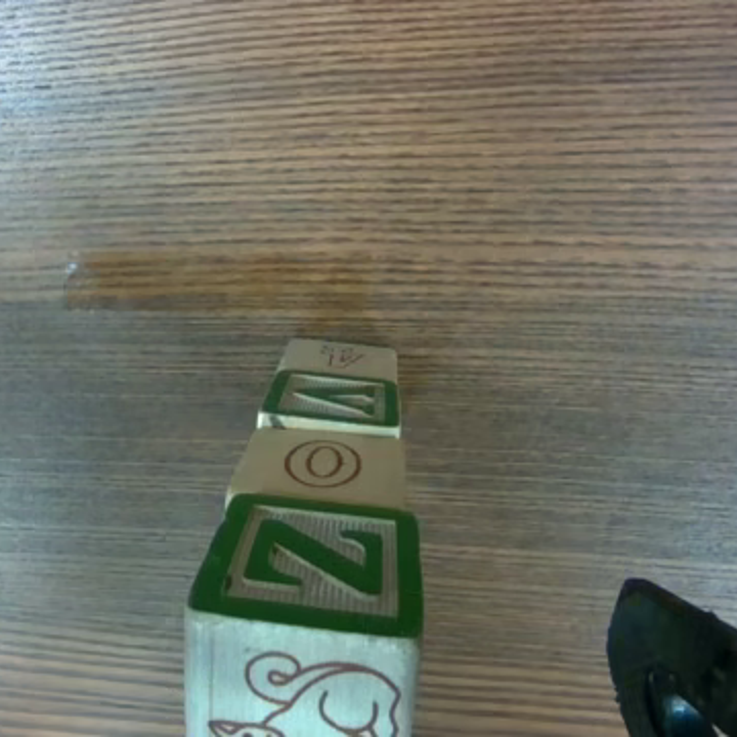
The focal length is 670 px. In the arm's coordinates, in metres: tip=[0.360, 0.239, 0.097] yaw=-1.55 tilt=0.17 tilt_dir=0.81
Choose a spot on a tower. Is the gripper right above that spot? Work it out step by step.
Tower: pixel (308, 564)
Spot straight below the gripper: (289, 610)
Gap right in the picture ~ 0.002 m
Gap up in the picture ~ 0.008 m
Picture right, in the arm's axes = (cos(yaw), sin(yaw)) = (cos(-1.55), sin(-1.55)) = (0.021, -1.000)
Picture up, in the arm's axes = (-sin(yaw), cos(yaw)) = (1.000, 0.021)
Move = gap right * picture right + gap up * picture up = 0.002 * (0.021, -1.000) + 0.008 * (1.000, 0.021) = (0.008, -0.002) m
Target = tip + move = (0.360, 0.239) + (0.008, -0.002) = (0.368, 0.237) m
Distance to move = sqrt(0.008**2 + (-0.002)**2) = 0.008 m
Lined up (within 0.02 m)? 0.008 < 0.02, so yes
